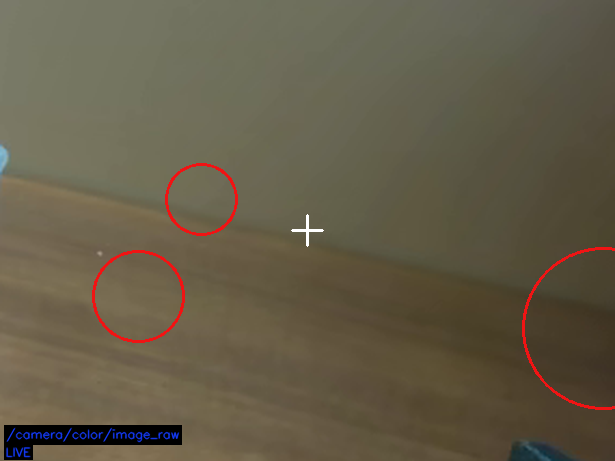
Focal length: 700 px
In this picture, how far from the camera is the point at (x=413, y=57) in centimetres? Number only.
59.6

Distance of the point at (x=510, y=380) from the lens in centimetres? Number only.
54.1

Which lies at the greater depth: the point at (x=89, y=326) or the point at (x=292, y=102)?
point at (x=292, y=102)

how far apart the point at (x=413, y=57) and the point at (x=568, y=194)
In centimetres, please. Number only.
19.0

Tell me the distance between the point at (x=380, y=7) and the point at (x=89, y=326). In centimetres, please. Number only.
34.0

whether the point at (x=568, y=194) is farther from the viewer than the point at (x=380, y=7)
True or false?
true

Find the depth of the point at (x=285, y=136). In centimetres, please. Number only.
61.6

